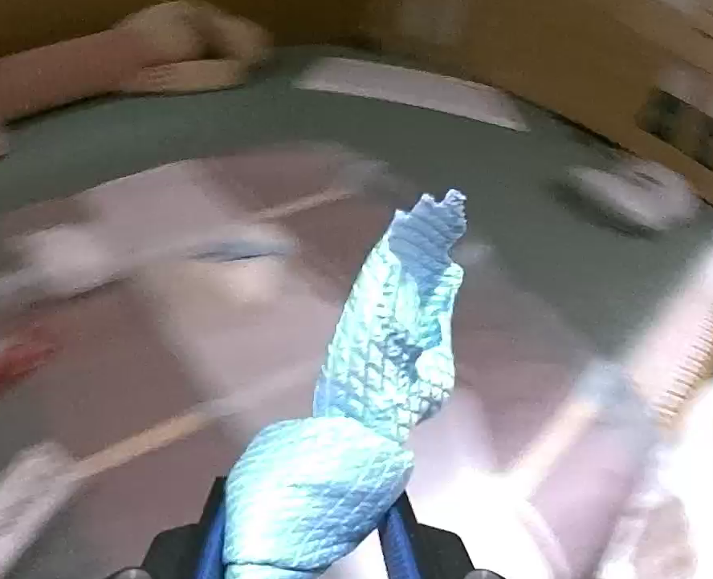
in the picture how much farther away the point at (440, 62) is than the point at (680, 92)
Around 53.0 cm.

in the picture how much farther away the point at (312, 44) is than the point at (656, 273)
Around 93.7 cm.

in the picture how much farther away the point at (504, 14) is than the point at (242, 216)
Around 72.2 cm.

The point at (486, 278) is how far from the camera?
Around 50.7 cm.

